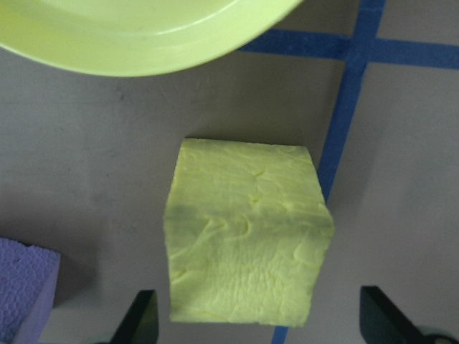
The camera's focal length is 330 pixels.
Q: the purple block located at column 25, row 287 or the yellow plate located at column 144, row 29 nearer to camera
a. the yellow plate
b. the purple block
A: a
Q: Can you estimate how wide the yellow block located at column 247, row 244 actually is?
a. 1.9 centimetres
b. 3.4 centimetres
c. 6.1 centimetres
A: c
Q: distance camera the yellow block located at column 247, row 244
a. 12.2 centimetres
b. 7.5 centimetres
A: a
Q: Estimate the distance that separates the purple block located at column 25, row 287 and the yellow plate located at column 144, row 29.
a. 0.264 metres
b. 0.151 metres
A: b
